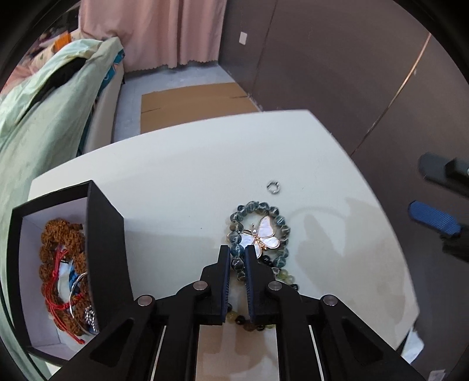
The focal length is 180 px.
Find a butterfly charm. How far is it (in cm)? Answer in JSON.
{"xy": [261, 237], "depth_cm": 14.3}
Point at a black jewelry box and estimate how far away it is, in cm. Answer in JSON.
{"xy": [83, 204], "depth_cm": 9.1}
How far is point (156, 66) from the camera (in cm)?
104.2
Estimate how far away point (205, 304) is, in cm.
6.9
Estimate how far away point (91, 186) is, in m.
0.08
